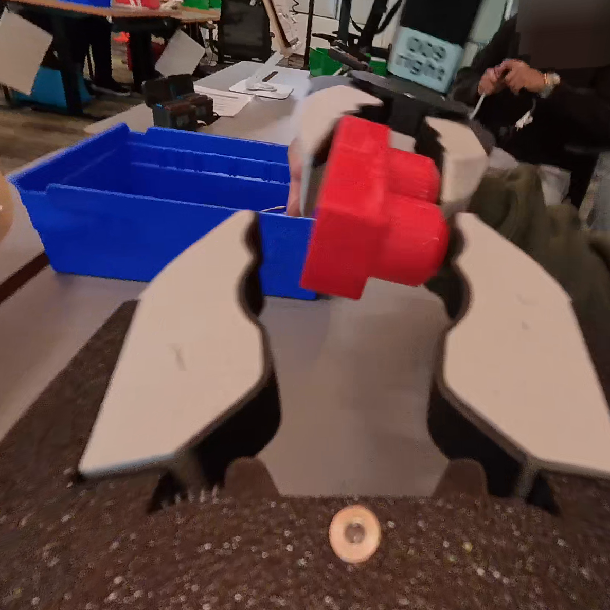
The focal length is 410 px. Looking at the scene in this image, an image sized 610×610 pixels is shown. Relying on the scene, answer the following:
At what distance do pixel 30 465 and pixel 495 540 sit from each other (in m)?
0.064

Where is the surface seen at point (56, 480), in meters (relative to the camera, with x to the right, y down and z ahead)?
(-0.034, 0.023, 0.067)

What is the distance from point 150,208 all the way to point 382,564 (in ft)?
1.248

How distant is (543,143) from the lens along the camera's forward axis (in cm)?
109.6

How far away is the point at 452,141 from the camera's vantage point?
16.9cm

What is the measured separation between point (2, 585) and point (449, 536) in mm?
52

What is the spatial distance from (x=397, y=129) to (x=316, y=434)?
0.223m

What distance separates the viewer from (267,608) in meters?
0.049

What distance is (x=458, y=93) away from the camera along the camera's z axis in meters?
1.150

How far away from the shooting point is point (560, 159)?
44.00 inches

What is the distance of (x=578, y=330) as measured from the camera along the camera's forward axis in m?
0.077

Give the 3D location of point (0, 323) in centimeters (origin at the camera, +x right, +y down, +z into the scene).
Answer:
(-25.1, 0.9, 39.2)

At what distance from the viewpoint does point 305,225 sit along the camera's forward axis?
14.83 inches

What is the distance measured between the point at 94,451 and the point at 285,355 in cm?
31.4

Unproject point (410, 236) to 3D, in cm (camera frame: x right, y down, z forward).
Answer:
(3.0, -2.0, 11.1)

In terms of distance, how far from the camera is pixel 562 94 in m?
0.977

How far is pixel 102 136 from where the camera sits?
49.6cm
